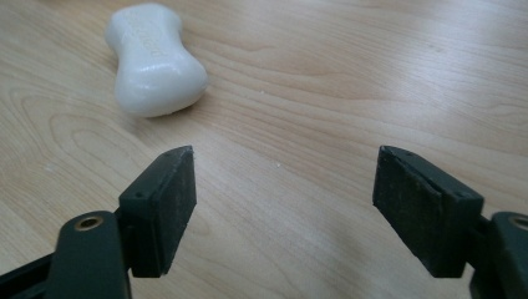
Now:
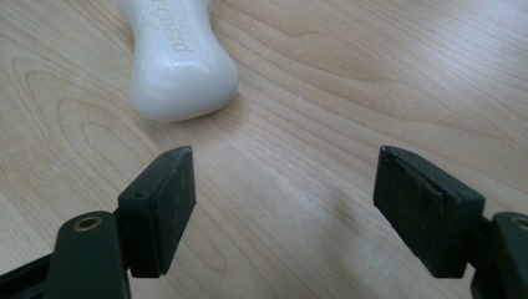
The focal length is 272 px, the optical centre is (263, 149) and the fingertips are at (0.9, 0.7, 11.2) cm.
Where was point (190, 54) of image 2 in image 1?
[165, 58]
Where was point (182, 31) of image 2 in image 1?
[158, 43]
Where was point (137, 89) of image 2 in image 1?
[121, 87]
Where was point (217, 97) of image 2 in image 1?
[190, 91]
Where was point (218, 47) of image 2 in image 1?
[187, 54]
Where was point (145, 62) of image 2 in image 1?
[128, 67]
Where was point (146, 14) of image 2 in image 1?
[128, 35]
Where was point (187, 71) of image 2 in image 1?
[163, 69]
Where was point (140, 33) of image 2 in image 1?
[123, 49]
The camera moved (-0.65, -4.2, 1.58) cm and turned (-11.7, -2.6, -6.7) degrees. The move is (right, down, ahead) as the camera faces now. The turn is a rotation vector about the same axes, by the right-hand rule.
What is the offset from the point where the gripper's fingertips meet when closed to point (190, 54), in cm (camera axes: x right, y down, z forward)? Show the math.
Match in image 1: (165, 58)
Lens distortion: small
Corrected for the turn = (165, 58) rotated by (11.7, 2.6, 6.7) degrees = (185, -19)
Shift in y = -19 − 54 = -73 px
Pixels from centre = -19 − 149 = -168 px
Depth = (focal length × move down − pixels from centre × move ahead) / shift = (272 × (-4.2) − (-168) × 1.58) / (-73) = (-1142.4 − (-265.44)) / (-73) = -876.96 / (-73) = 12.0 cm
Right of the camera = (x − centre x) × depth / focal length = (190 − 263) × 12.0 / 272 = -3.2 cm
Down from the camera = (y − centre y) × depth / focal length = (54 − 149) × 12.0 / 272 = -4.2 cm
Offset = (right, down, depth) − fingertips = (-3.2, -4.2, 12.0) − (0.9, 0.7, 11.2) = (-4.1, -4.9, 0.8) cm
Between the fingers? no
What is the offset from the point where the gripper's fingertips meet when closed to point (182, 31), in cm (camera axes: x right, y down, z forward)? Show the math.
Match in image 1: (158, 43)
Lens distortion: small
Corrected for the turn = (158, 43) rotated by (11.7, 2.6, 6.7) degrees = (179, -38)
Shift in y = -38 − 31 = -69 px
Pixels from centre = -38 − 149 = -187 px
Depth = (focal length × move down − pixels from centre × move ahead) / shift = (272 × (-4.2) − (-187) × 1.58) / (-69) = (-1142.4 − (-295.46)) / (-69) = -846.94 / (-69) = 12.3 cm
Right of the camera = (x − centre x) × depth / focal length = (182 − 263) × 12.3 / 272 = -3.7 cm
Down from the camera = (y − centre y) × depth / focal length = (31 − 149) × 12.3 / 272 = -5.3 cm
Offset = (right, down, depth) − fingertips = (-3.7, -5.3, 12.3) − (0.9, 0.7, 11.2) = (-4.6, -6.0, 1.1) cm
Between the fingers? no
